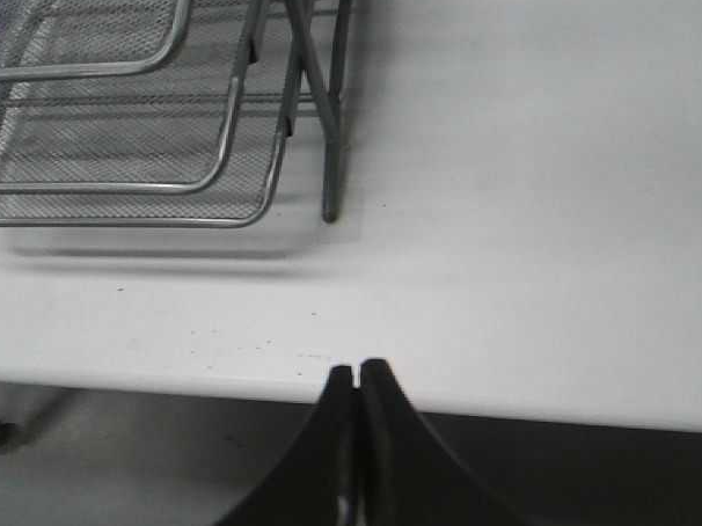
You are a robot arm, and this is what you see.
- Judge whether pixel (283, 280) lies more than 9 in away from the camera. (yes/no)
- yes
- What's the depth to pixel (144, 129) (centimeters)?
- Somewhere near 43.7 cm.
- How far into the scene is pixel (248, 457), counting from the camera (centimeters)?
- Around 106.7 cm.
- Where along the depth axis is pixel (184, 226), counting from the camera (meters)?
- The camera is 0.348 m from pixel (184, 226).
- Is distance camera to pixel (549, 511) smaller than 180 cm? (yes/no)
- yes
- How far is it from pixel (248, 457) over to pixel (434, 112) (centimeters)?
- Estimated: 85.2 cm.
